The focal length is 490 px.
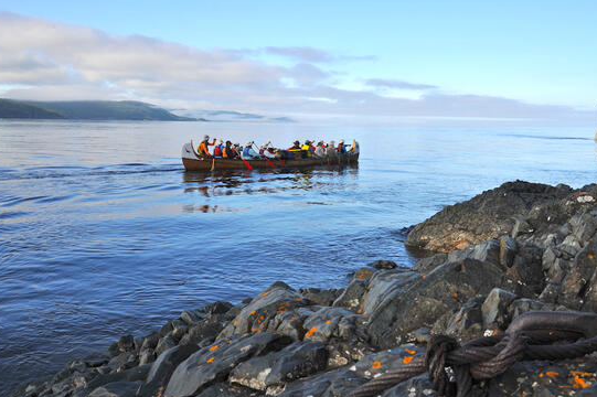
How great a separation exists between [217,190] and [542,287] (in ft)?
103

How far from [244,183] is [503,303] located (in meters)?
36.2

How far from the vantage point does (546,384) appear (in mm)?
2958

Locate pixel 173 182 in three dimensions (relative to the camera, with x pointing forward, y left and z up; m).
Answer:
(39.64, 9.90, 1.25)

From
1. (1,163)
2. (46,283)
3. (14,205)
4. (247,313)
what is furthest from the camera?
(1,163)

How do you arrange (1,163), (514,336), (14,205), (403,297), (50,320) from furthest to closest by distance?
(1,163), (14,205), (50,320), (403,297), (514,336)

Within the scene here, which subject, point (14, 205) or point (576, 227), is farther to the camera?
point (14, 205)

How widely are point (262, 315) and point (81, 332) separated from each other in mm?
6323

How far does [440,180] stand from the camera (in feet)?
153

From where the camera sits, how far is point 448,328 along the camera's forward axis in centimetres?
487

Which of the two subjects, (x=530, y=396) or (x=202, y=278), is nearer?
(x=530, y=396)

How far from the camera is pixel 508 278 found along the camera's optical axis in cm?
621

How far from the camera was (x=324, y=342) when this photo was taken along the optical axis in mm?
5500

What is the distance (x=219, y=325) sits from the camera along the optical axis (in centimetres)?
874

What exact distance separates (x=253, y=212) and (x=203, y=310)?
15652 mm

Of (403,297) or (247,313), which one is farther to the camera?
(247,313)

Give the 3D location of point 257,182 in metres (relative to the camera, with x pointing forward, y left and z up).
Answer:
(41.05, 3.37, 1.31)

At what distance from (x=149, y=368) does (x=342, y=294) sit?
303 cm

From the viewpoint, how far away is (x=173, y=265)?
54.9 feet

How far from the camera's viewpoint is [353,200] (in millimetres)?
32804

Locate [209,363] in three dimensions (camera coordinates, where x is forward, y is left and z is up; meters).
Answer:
(5.73, 1.04, -1.93)

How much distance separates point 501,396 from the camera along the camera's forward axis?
300cm

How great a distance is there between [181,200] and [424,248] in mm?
17326
